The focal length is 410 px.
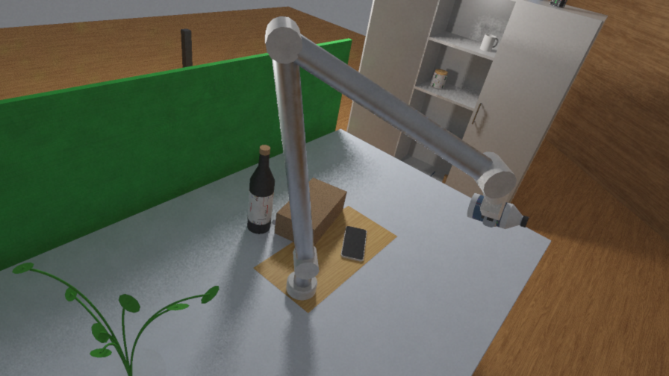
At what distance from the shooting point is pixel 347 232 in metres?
1.386

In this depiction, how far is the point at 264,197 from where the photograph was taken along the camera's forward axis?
1.239 metres

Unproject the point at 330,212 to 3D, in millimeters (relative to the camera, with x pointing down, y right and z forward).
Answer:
(79, -13, 1340)

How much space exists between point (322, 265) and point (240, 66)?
722 mm

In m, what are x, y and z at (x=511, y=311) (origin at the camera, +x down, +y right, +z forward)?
(0.636, 0.912, 2.107)

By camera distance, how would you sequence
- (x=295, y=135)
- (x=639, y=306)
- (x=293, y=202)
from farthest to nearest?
1. (x=639, y=306)
2. (x=293, y=202)
3. (x=295, y=135)

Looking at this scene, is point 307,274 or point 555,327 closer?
point 307,274

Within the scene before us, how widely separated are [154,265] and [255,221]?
0.313 m

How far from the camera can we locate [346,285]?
1.206 m

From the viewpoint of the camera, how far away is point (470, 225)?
154.7 centimetres

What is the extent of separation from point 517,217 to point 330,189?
0.621 metres

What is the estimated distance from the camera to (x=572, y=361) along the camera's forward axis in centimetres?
191.5

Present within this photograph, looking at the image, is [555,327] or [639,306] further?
[639,306]

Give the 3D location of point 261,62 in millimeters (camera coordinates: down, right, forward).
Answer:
(-447, -259, 1455)

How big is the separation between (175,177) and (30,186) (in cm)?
42.7

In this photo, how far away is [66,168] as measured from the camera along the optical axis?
1.096 meters

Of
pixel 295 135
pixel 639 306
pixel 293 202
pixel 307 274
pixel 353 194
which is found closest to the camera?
pixel 295 135

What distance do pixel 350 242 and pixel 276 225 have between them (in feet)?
0.813

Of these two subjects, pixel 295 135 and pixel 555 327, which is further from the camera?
pixel 555 327

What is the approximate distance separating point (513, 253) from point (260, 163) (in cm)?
94.2

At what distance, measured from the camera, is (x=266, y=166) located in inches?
47.33

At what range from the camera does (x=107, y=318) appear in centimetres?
99.5

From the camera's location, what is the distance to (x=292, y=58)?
739 mm
